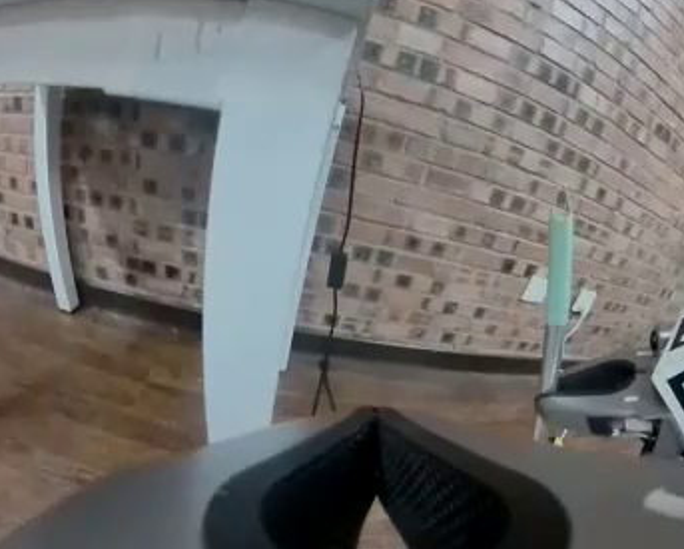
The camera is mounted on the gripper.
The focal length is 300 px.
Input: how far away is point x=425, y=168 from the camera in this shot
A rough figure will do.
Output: 71 centimeters or so.
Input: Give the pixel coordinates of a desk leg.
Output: x=262, y=232
